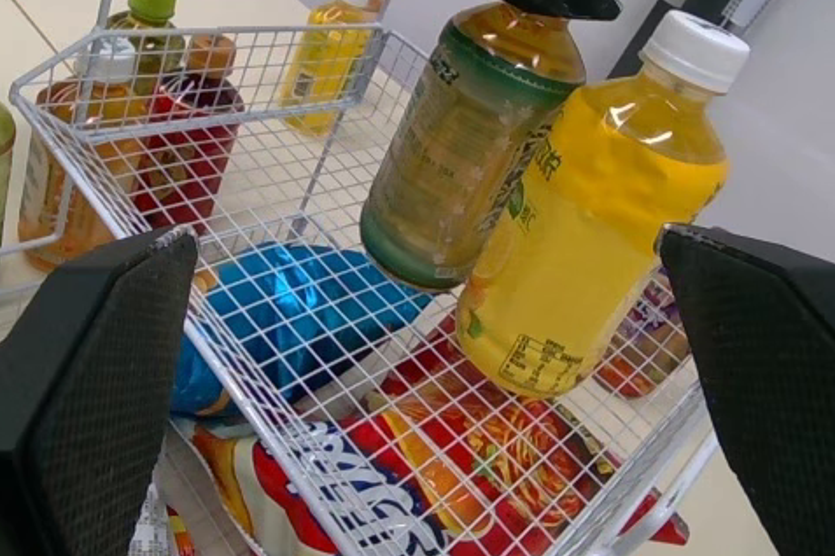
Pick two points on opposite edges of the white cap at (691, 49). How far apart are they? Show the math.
Real size ≈ 2.7 cm
Opposite edges: (655, 31), (738, 72)
Size in the image = √((738 − 655)² + (72 − 31)²) = 93 px
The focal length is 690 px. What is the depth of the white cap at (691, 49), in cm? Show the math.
Distance from the camera = focal length × real size / size in the image = 690 × 2.7 / 93 = 20.0 cm
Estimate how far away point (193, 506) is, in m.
0.33
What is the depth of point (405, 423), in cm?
31.5
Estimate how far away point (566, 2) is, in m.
0.23
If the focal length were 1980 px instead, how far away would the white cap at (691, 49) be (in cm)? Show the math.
Distance from the camera = focal length × real size / size in the image = 1980 × 2.7 / 93 = 57.5 cm
